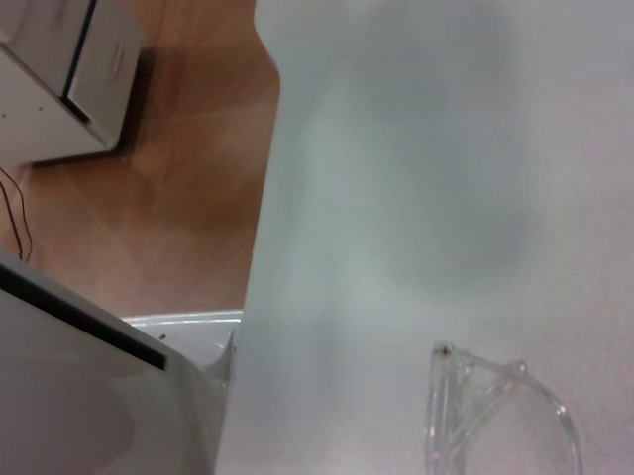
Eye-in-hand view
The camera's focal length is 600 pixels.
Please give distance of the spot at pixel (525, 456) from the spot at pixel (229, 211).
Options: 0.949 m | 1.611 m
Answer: 0.949 m
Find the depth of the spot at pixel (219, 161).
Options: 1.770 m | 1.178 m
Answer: 1.178 m
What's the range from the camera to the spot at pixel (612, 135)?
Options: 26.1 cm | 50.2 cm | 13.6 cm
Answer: 26.1 cm
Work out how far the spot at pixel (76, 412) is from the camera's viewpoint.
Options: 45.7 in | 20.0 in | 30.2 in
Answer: 20.0 in
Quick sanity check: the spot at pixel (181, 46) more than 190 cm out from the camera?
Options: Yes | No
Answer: No
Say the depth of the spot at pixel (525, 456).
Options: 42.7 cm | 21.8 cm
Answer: 21.8 cm
